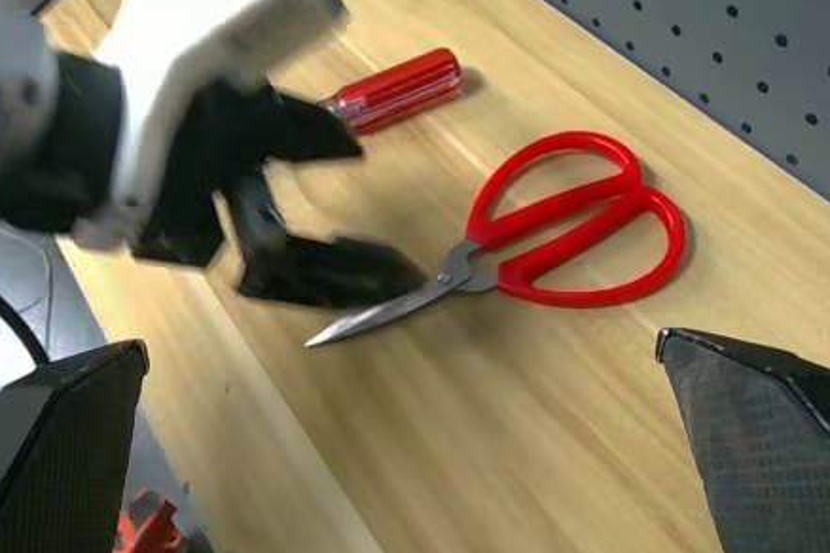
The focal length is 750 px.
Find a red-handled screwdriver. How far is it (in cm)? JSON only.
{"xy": [425, 80], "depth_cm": 38.0}
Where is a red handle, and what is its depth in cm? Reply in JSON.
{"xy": [631, 197], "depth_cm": 32.5}
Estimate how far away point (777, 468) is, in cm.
7.7
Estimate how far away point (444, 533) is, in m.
0.272
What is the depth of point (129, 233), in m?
0.232
